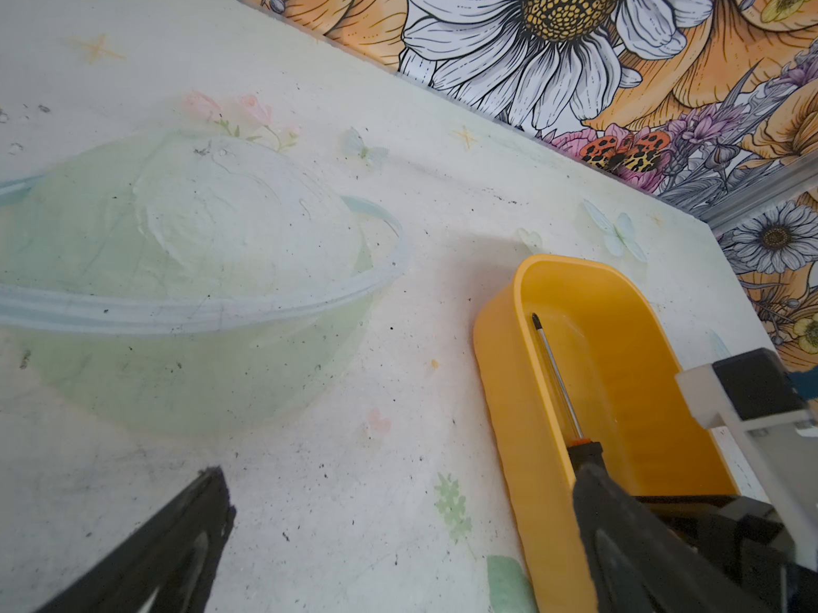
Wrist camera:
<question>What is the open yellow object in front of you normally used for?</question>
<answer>Holding or storing things.</answer>
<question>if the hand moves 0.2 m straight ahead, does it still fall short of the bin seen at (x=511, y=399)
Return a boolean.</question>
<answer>False</answer>
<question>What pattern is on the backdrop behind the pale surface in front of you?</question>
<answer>It has a floral pattern with large white daisy-like flowers and orange blooms.</answer>
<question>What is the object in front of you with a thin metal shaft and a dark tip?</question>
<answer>A screwdriver.</answer>
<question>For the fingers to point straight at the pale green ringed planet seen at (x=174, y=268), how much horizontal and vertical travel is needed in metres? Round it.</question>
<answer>Left by 0.13 m; up by 0.01 m.</answer>
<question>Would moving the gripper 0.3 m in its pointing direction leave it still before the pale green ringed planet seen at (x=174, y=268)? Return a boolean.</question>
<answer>False</answer>
